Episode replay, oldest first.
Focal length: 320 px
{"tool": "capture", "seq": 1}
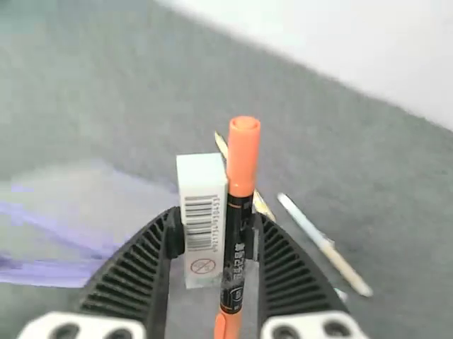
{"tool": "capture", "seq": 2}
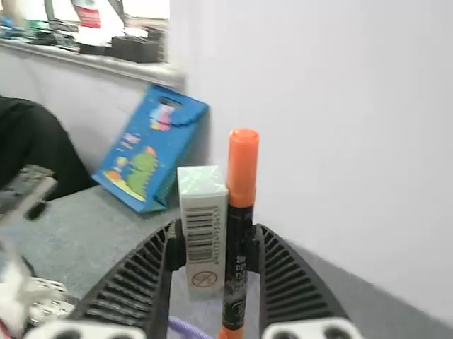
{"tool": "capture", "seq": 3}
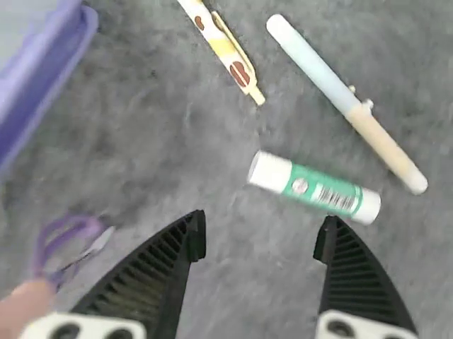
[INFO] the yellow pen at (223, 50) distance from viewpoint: 0.200 metres.
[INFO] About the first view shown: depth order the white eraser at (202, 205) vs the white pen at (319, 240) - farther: The white pen.
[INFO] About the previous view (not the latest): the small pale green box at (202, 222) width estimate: 0.016 metres.
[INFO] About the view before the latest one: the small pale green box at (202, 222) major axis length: 0.057 metres.
